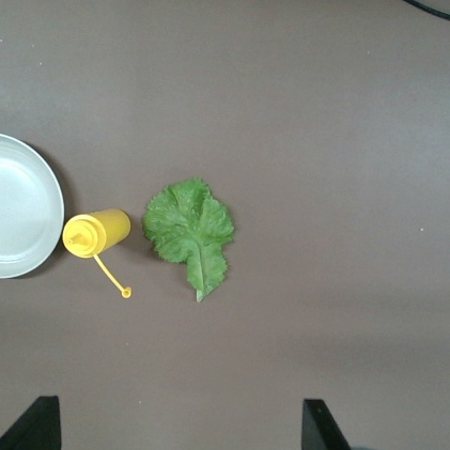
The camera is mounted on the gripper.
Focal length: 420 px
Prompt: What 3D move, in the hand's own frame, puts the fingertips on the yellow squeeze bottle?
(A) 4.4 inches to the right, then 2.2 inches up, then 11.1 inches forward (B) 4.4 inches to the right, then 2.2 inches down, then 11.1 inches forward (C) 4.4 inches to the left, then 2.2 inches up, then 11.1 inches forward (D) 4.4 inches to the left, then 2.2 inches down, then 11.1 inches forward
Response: (C) 4.4 inches to the left, then 2.2 inches up, then 11.1 inches forward

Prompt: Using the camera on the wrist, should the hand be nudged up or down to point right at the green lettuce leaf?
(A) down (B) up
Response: (B) up

